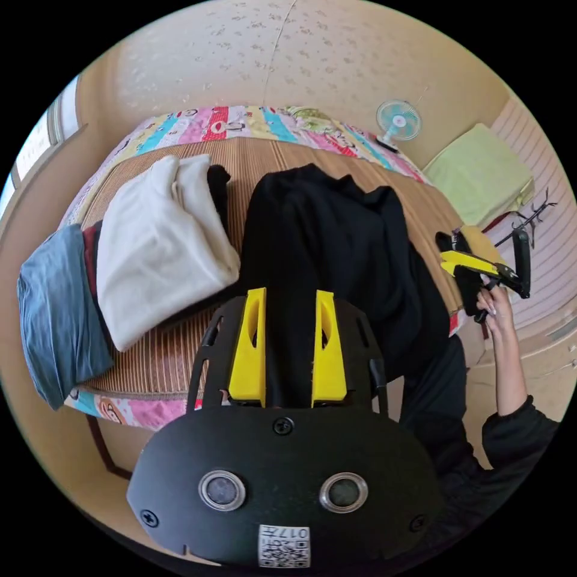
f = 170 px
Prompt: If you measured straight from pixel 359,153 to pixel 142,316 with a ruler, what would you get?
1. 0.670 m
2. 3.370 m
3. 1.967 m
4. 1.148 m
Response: 4

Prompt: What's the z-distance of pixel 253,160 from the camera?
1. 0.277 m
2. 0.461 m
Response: 2

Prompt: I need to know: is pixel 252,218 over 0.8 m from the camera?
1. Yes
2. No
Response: 2

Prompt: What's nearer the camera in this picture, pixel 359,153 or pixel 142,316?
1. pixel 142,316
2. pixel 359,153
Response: 1

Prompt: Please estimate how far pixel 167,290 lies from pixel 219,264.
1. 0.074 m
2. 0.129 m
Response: 1

